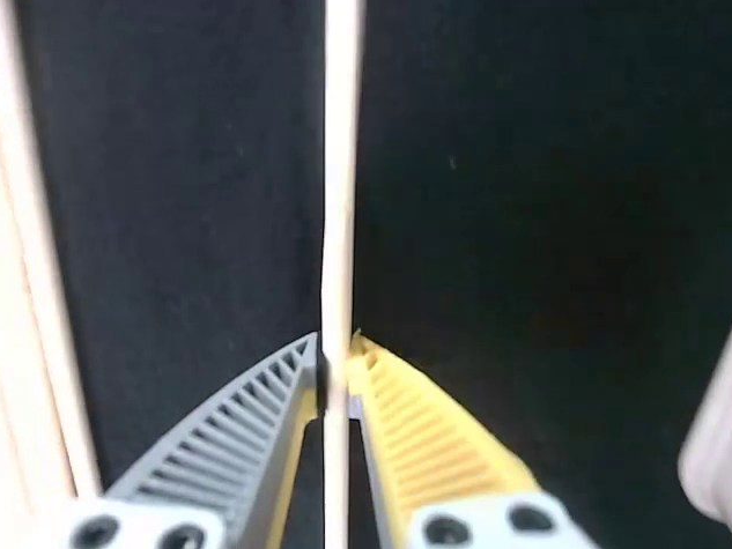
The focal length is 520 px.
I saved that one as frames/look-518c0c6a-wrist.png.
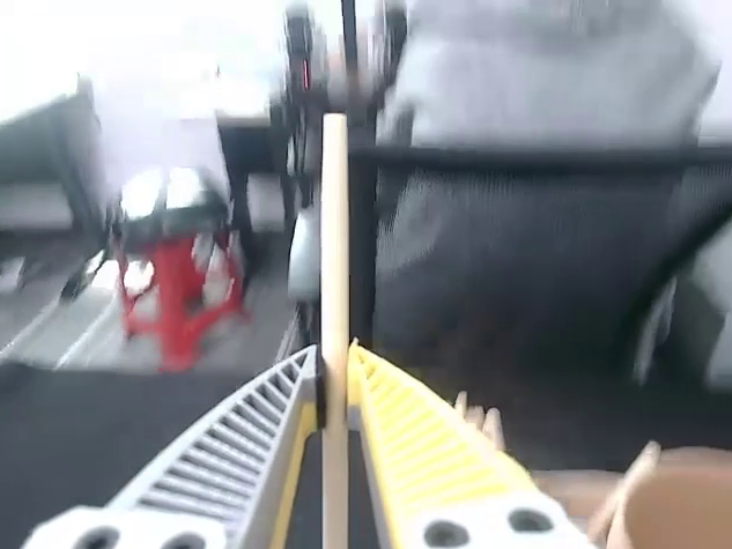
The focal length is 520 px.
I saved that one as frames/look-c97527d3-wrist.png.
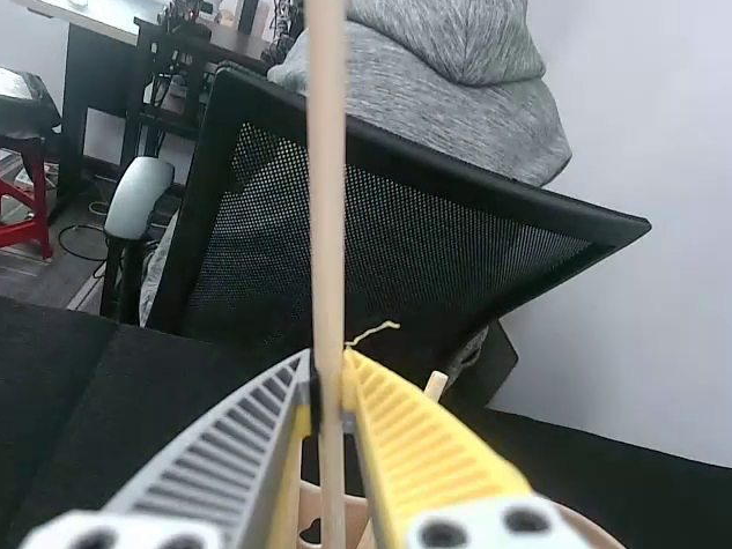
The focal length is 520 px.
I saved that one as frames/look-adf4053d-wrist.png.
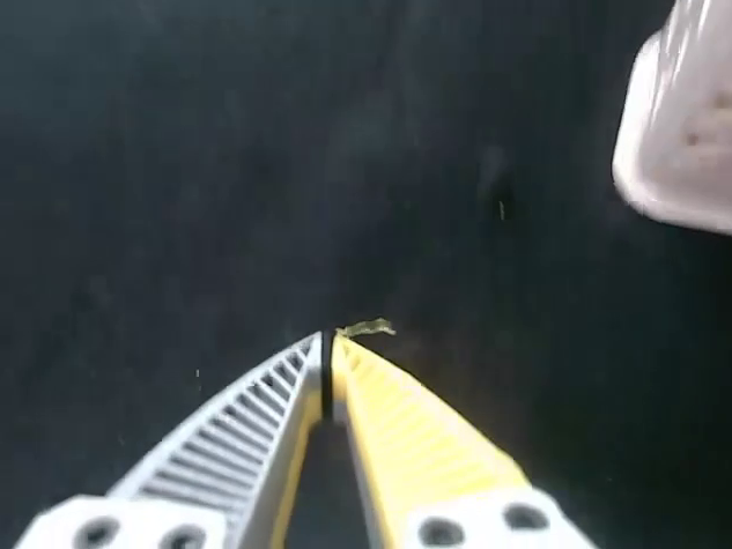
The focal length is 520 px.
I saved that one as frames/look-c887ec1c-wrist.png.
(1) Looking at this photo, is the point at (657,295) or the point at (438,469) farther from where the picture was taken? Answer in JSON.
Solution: {"result": "point at (657,295)"}
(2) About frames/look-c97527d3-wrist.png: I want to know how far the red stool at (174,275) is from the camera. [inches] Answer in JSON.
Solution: {"result_in": 58.3}
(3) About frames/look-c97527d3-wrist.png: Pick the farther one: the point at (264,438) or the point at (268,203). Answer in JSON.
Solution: {"result": "point at (268,203)"}
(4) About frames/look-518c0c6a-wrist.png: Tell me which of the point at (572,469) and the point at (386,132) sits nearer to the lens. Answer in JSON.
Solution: {"result": "point at (386,132)"}
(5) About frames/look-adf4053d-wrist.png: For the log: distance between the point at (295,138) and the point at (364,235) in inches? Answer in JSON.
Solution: {"result_in": 5.2}
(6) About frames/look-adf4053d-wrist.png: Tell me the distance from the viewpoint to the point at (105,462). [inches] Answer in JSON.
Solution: {"result_in": 13.1}
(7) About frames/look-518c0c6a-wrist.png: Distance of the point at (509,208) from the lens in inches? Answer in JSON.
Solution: {"result_in": 4.2}
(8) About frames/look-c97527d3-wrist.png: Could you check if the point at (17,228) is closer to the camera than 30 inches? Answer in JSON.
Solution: {"result": false}
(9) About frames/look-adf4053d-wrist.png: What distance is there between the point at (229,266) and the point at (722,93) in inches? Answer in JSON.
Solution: {"result_in": 35.8}
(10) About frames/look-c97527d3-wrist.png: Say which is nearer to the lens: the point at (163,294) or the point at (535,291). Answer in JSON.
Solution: {"result": "point at (535,291)"}
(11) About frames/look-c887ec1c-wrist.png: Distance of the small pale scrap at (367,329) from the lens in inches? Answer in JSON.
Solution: {"result_in": 6.8}
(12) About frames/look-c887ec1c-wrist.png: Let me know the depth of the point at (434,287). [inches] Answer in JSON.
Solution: {"result_in": 6.9}
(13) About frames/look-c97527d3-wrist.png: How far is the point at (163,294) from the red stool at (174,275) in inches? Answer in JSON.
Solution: {"result_in": 2.5}
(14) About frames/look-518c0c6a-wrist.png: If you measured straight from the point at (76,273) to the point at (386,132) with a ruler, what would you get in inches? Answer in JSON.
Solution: {"result_in": 2.9}
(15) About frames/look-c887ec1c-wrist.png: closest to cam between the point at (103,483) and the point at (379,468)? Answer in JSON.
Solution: {"result": "point at (379,468)"}
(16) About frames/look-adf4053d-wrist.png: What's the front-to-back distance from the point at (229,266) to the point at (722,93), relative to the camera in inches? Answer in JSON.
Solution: {"result_in": 14.7}
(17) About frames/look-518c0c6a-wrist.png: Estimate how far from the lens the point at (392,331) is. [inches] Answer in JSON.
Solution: {"result_in": 4.6}
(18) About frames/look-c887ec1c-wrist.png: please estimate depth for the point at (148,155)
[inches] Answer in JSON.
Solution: {"result_in": 8.5}
